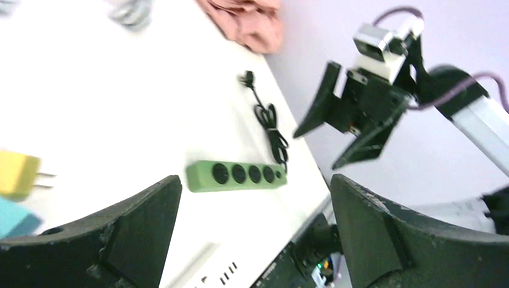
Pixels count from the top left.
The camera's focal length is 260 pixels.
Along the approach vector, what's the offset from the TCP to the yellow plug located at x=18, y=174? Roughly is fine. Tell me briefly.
Approximately 5 centimeters.
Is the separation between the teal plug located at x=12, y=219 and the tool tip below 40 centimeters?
Yes
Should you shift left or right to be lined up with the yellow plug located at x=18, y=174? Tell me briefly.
Left, that's it.
